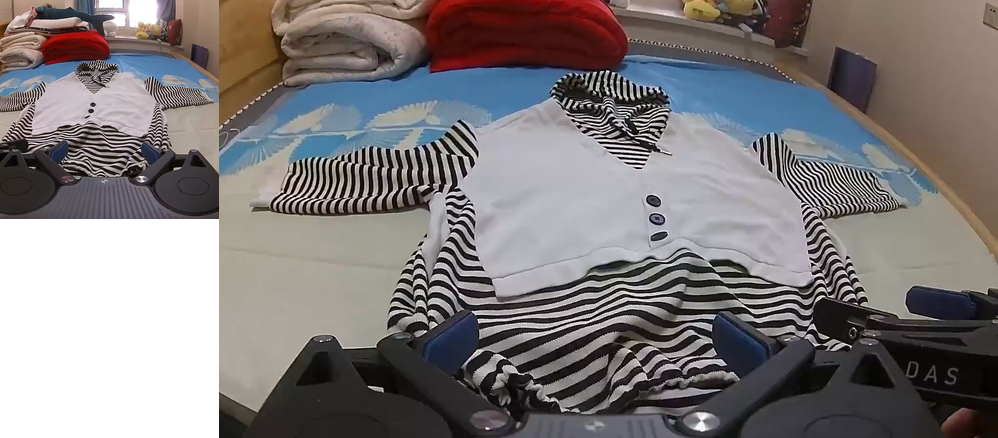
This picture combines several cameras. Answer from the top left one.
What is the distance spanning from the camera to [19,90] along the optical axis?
0.623 m

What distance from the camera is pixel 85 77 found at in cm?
66.9

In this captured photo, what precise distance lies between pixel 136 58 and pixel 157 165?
3.670 ft

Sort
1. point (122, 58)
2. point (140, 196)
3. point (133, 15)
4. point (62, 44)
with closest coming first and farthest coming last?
point (140, 196) → point (62, 44) → point (122, 58) → point (133, 15)

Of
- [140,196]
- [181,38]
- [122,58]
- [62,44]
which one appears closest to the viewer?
[140,196]

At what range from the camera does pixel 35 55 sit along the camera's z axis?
0.896 metres

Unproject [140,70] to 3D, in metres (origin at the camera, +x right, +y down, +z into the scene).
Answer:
(0.212, -0.264, 0.811)

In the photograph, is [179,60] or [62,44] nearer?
[62,44]

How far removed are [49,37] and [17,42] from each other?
0.340m

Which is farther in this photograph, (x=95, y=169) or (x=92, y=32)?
(x=92, y=32)

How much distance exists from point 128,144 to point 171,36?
1589 millimetres

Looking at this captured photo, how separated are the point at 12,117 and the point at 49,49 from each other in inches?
28.44

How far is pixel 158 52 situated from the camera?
133.9 centimetres

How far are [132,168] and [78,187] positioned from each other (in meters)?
0.221

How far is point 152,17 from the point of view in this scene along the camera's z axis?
1.758m

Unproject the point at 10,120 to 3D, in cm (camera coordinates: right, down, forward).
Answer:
(-42.1, 4.2, 41.3)

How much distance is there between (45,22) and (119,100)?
1.059 m

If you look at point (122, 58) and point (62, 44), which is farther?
point (122, 58)

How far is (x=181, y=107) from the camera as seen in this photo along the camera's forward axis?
47.6cm

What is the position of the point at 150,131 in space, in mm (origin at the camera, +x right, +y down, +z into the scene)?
(124, 66, 365)

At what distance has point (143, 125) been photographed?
392mm

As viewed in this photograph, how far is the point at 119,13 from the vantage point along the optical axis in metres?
1.770

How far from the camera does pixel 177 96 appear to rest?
20.70 inches
